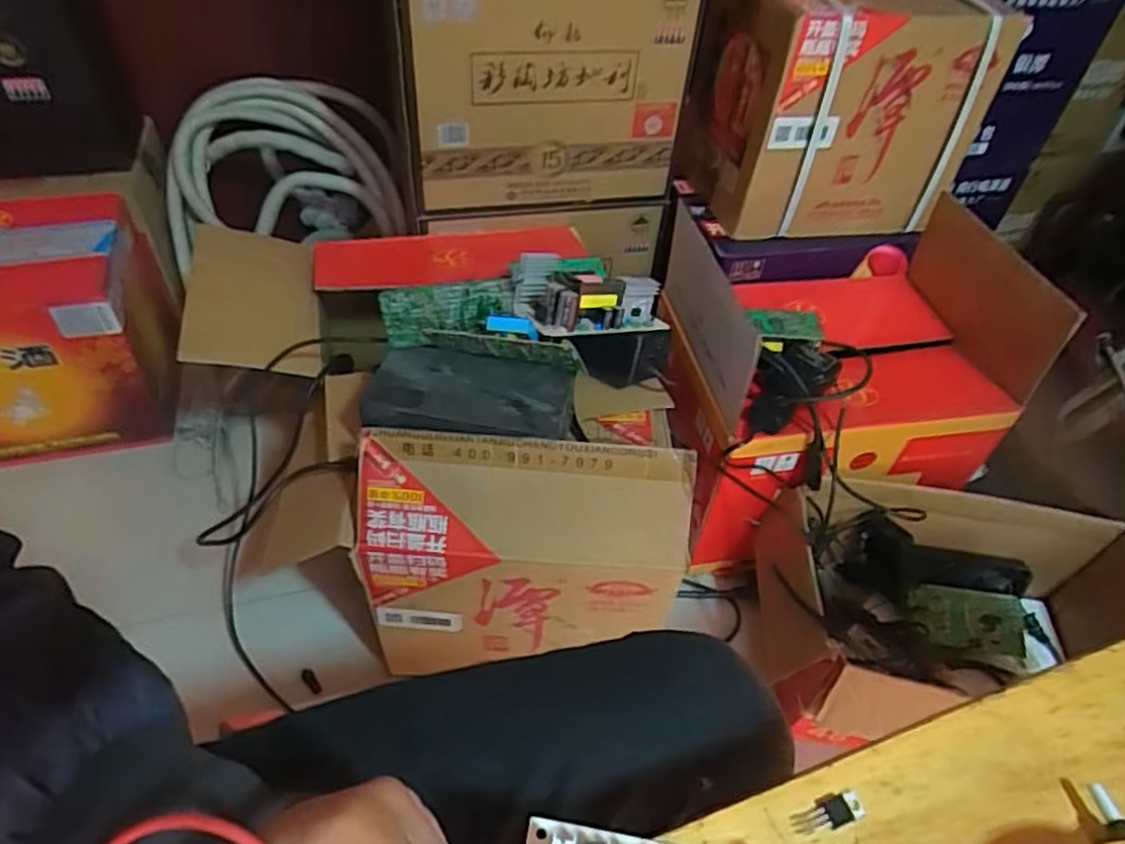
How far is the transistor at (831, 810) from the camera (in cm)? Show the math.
Edge pixels: (791, 825), (861, 802)
Real span ≈ 2.9 cm
Span in the image = √((861 − 791)² + (825 − 802)²) = 74 px
Focal length ≈ 710 px
Depth = focal length × real span ÷ span in the image = 710 × 2.9 ÷ 74 = 27.8 cm
